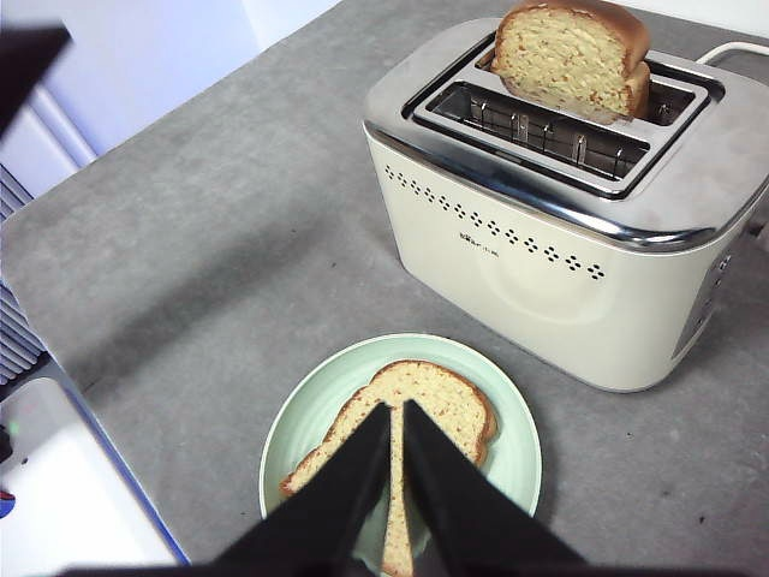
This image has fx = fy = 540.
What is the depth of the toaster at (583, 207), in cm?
34.5
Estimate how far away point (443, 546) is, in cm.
7.3
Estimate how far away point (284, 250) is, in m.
0.57
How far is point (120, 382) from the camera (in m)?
0.50
